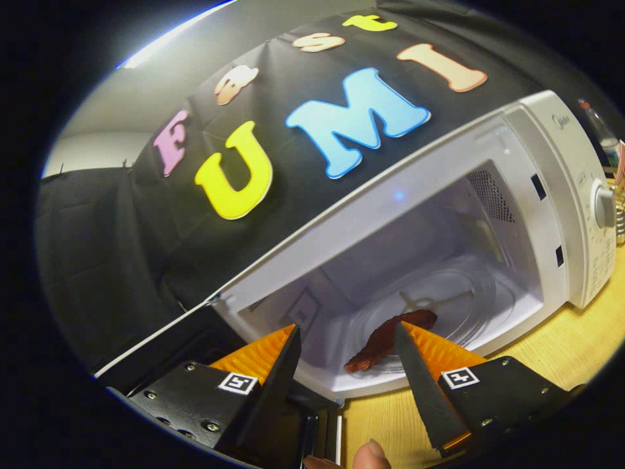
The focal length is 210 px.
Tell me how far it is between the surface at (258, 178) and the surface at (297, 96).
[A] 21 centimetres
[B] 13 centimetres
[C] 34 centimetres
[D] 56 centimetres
C
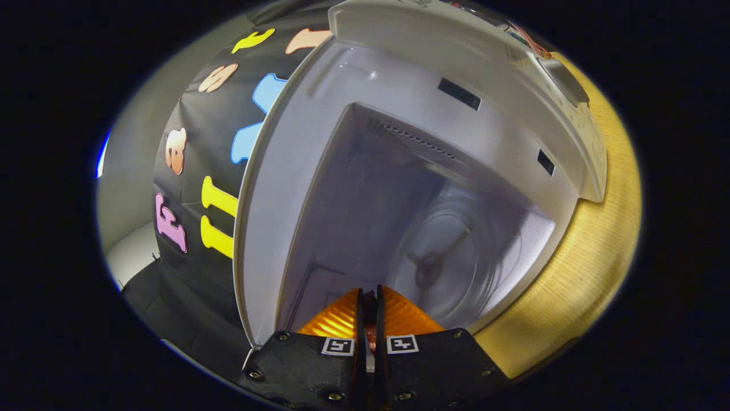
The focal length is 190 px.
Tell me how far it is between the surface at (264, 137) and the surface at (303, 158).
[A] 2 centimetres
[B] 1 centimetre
A
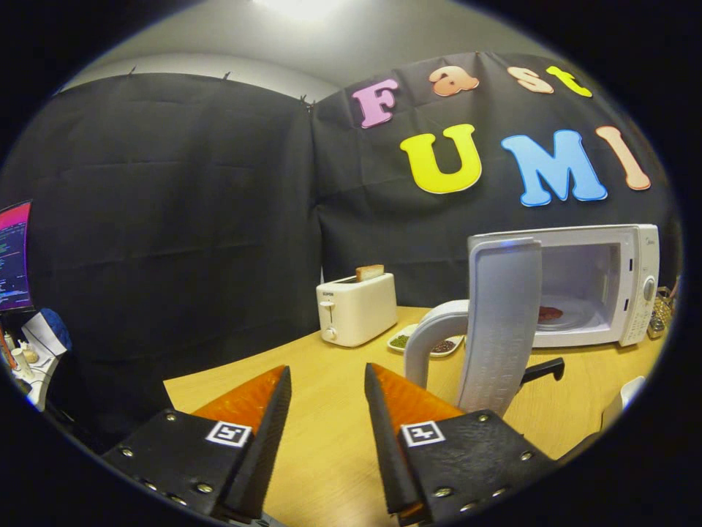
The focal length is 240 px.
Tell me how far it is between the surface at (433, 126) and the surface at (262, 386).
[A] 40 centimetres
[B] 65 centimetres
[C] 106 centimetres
C
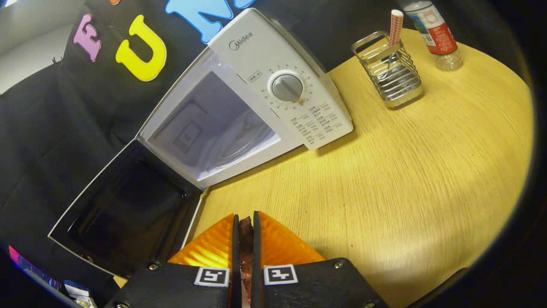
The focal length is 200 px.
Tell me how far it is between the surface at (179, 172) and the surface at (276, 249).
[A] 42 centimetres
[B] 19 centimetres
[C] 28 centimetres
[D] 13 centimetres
A
